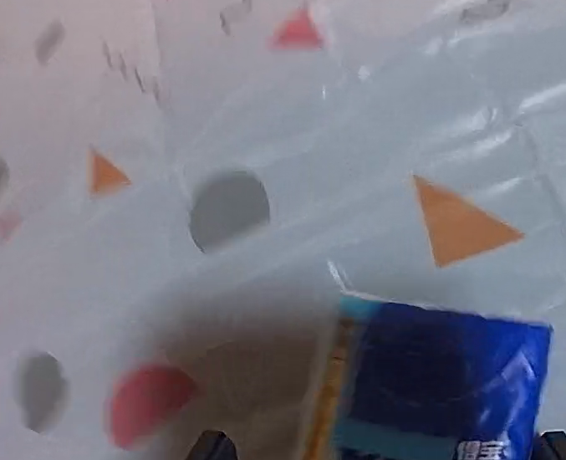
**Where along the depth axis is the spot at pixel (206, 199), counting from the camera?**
0.177 m

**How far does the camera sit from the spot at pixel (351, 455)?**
0.098 m

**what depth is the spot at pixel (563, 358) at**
0.112 m

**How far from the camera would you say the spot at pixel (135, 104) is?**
0.225 m

